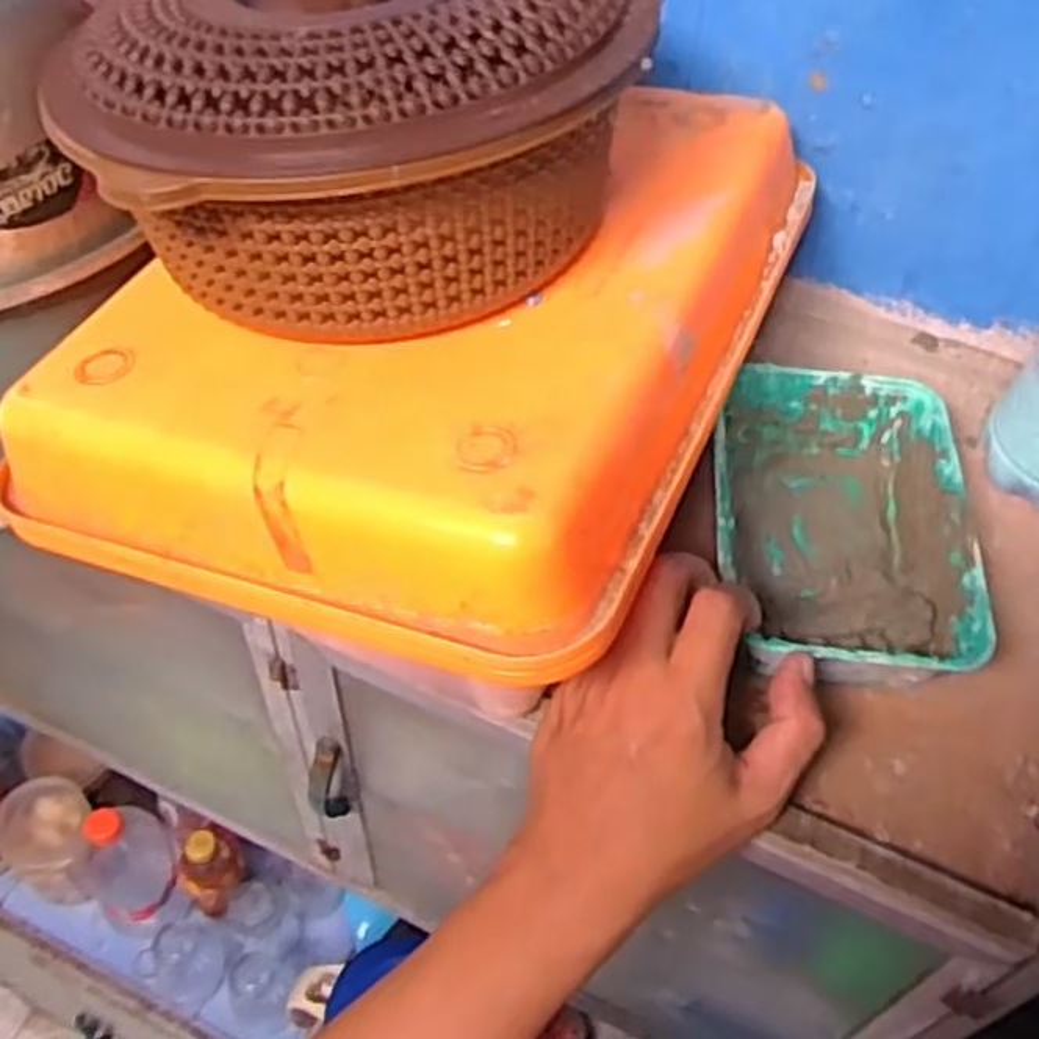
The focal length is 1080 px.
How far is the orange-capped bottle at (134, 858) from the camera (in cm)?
109.2
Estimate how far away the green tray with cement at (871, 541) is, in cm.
51.0
